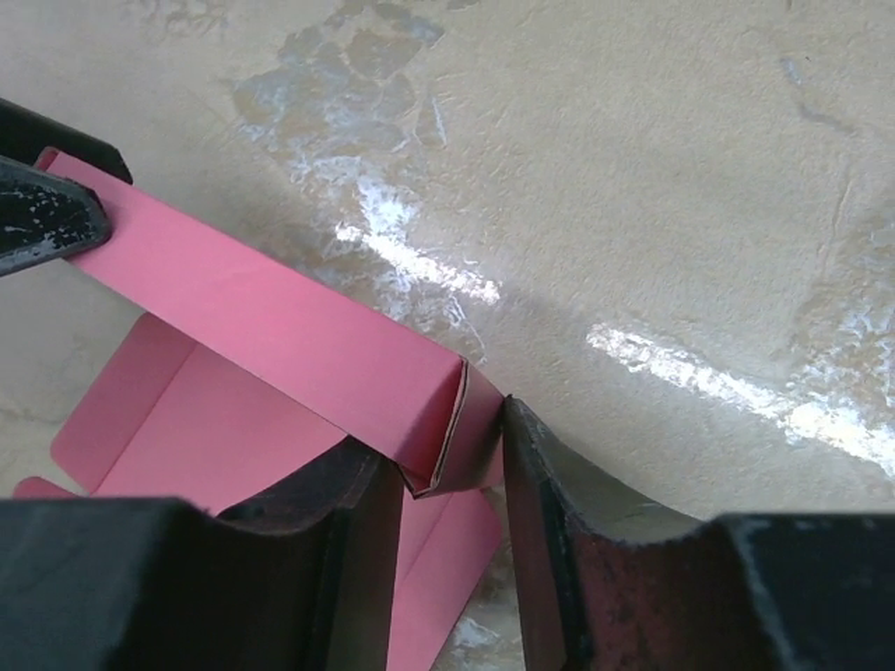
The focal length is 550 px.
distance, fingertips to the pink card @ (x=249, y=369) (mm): 57
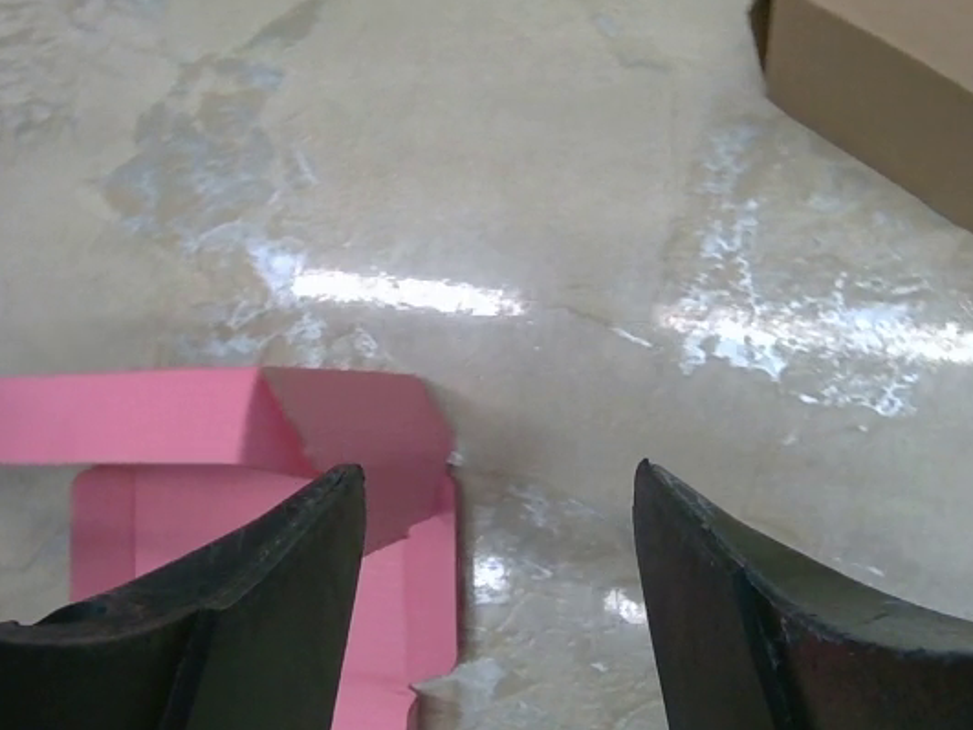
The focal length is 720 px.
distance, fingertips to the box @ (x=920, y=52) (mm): 122
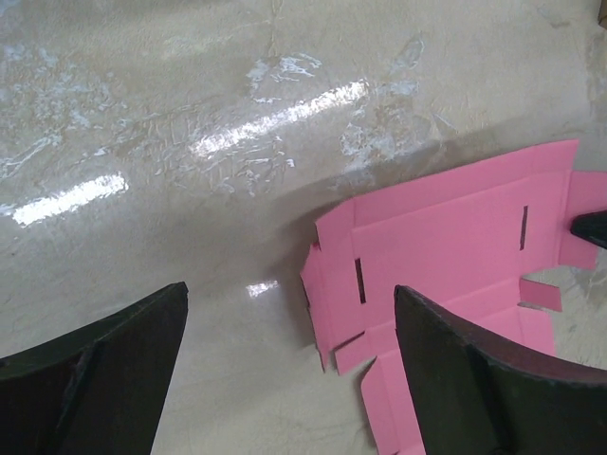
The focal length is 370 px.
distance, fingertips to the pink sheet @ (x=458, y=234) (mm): 148
